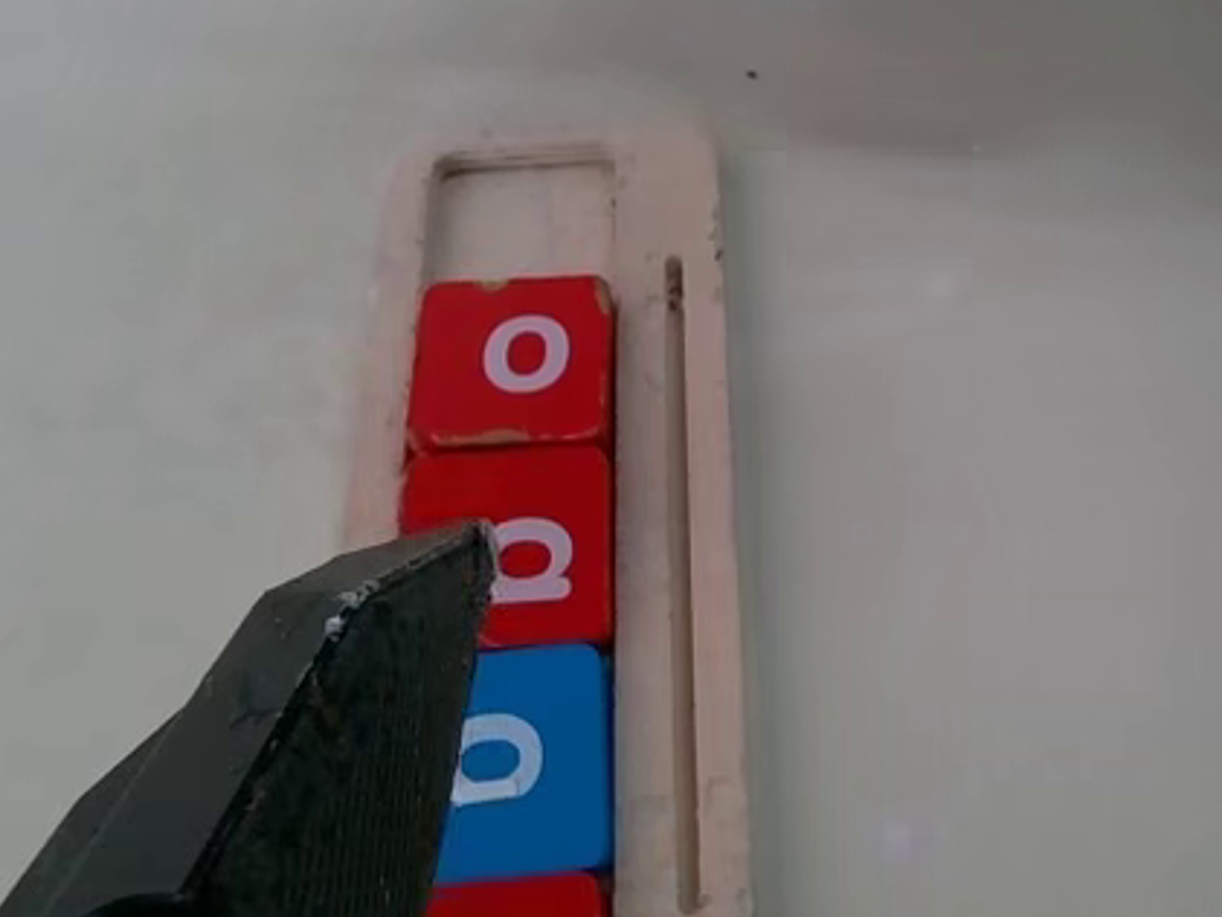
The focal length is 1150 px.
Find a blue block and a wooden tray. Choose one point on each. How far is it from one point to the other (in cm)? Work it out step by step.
Blue block: at (532, 787), depth ≈ 15.3 cm
Wooden tray: at (616, 207), depth ≈ 20.5 cm
Difference across the image ≈ 9.0 cm
Depth difference = 20.5 - 15.3 = 5.2 cm
Total distance = √(difference across the image² + depth difference²) = √(9.0² + 5.2²) = 10.4 cm
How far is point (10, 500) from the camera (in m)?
0.18
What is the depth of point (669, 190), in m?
0.21
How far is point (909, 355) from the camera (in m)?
0.19
